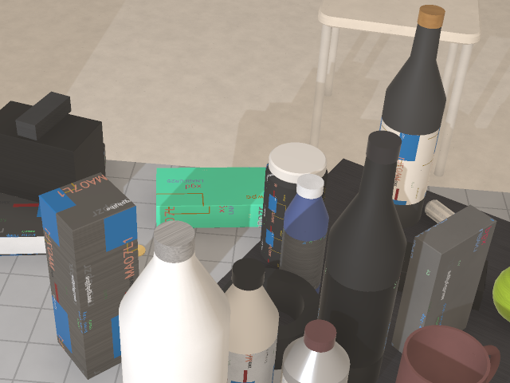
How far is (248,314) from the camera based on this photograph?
0.755 meters

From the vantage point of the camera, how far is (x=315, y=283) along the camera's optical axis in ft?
3.232

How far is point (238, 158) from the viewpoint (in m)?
2.469

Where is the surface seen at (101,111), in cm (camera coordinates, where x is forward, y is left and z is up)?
(264.2, 49.2, 25.7)

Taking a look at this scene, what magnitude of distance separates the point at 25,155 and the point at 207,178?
0.243 meters

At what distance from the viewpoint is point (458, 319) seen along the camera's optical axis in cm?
94.7

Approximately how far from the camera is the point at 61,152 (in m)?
1.011

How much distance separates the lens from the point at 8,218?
1047mm

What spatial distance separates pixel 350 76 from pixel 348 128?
352 mm

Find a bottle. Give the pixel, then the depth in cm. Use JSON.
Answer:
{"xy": [366, 262], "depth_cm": 77.7}

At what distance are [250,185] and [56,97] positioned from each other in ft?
0.915

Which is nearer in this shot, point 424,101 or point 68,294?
point 68,294

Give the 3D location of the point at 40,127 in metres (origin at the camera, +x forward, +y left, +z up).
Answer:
(1.019, 0.265, 0.079)

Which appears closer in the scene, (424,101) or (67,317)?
(67,317)

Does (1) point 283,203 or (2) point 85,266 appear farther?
(1) point 283,203

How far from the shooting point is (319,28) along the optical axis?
3.217m

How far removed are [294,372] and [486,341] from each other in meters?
0.292

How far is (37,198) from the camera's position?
1.070m
